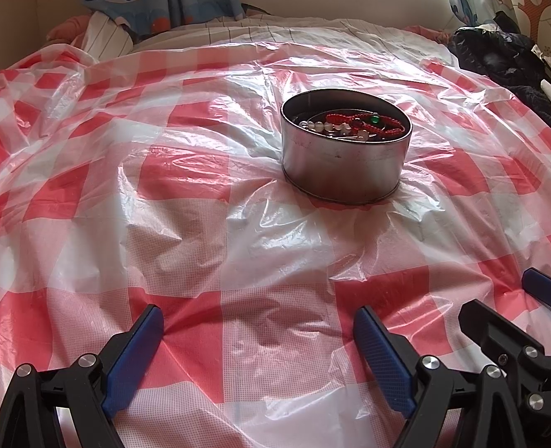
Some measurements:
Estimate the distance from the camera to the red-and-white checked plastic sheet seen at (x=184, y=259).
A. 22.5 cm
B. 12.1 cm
B
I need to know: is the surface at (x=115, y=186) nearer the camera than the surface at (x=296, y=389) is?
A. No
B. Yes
A
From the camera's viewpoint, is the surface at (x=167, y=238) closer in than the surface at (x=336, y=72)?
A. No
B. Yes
B
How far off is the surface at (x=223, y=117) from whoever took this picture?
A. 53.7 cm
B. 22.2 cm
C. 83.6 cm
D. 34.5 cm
B
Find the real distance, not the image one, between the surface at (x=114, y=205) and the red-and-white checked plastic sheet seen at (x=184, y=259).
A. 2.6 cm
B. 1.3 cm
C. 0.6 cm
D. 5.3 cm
D
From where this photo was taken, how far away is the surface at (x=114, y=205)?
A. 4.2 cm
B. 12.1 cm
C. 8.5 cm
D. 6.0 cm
B
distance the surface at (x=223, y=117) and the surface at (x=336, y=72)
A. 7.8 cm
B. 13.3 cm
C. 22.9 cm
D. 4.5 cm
C
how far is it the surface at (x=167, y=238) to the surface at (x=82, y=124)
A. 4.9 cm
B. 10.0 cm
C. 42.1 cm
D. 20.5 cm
D
